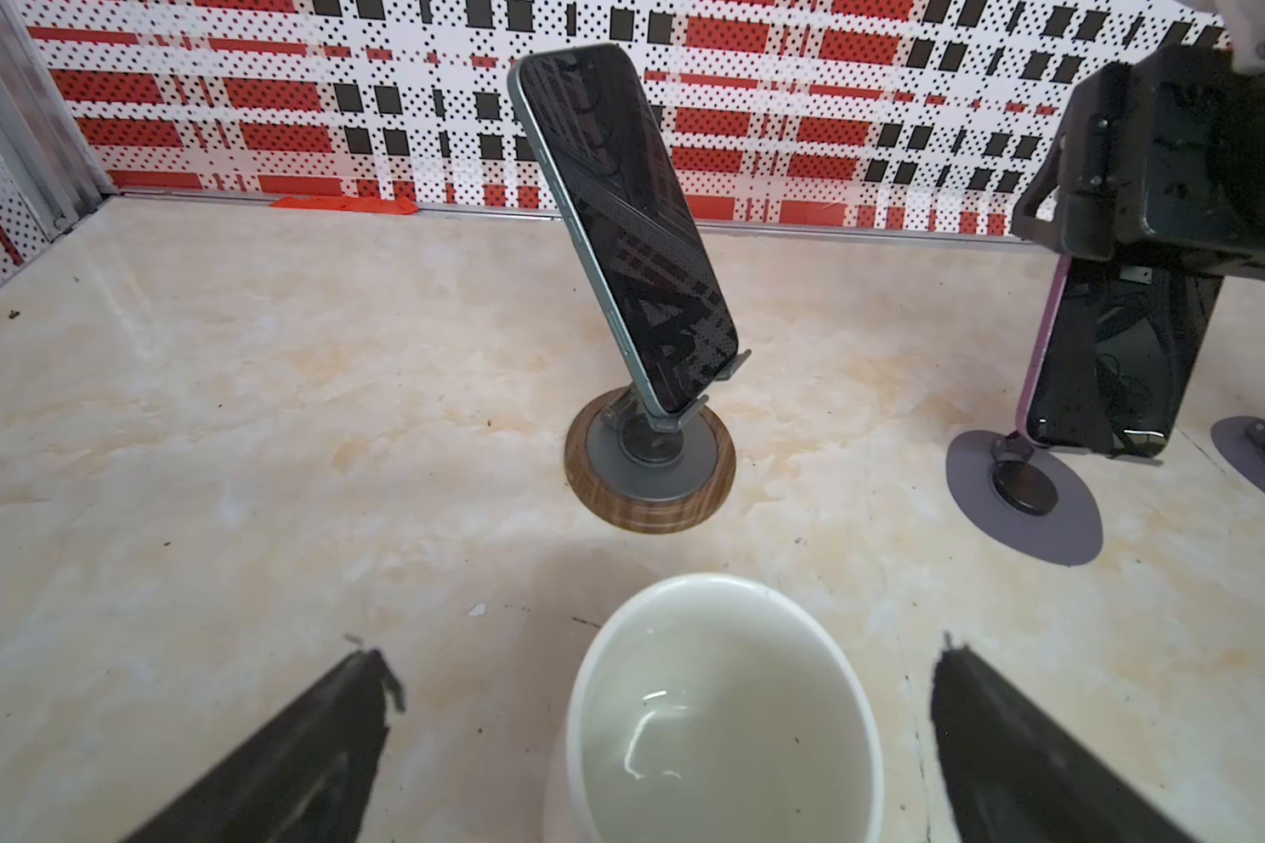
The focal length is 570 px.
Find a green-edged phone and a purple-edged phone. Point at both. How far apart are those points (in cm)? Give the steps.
Green-edged phone: pixel (626, 225), depth ~ 24.1 cm
Purple-edged phone: pixel (1113, 358), depth ~ 26.1 cm
Difference across the image ~ 22.7 cm
Depth difference = 26.1 - 24.1 = 2.0 cm
Distance = sqrt(difference across the image**2 + depth difference**2) = sqrt(22.7**2 + 2.0**2) = 22.8 cm
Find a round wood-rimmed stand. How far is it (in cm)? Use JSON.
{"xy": [649, 472], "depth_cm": 29.6}
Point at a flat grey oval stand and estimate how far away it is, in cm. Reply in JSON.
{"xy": [1020, 495], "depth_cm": 32.1}
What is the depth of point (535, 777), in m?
0.208
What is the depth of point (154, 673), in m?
0.219
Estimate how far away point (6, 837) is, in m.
0.182
